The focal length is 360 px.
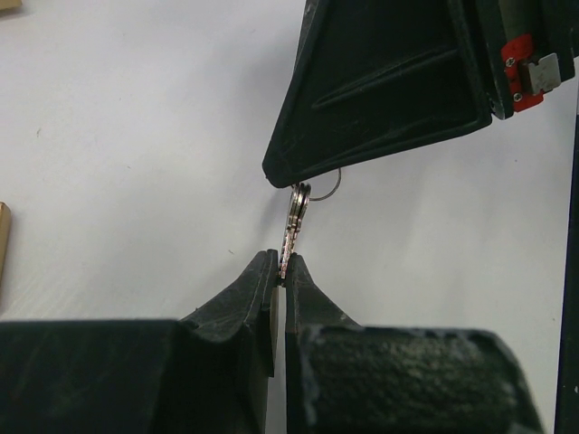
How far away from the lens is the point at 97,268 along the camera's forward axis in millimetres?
155

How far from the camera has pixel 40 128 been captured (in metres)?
0.177

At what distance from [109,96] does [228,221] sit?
10.0cm

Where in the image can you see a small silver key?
(292, 230)

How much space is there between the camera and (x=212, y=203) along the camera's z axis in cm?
18.4

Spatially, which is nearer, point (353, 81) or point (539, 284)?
point (353, 81)

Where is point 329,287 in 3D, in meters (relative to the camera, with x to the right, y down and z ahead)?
(0.019, 0.034, 0.182)

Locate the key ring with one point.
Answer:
(331, 186)

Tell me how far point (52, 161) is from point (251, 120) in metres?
0.107

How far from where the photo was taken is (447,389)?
3.0 cm

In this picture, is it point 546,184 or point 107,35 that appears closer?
point 107,35

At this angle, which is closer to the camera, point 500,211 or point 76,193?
point 76,193

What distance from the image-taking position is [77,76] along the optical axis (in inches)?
7.73

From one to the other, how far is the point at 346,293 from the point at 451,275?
7.0 centimetres

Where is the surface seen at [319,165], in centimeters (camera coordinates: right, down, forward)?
(1.0, -2.1, 13.4)

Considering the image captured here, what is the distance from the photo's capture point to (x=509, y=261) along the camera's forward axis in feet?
0.733

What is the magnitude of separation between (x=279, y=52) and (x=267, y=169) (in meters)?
0.148

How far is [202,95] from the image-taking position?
21.4 centimetres

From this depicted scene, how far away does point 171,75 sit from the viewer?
215mm
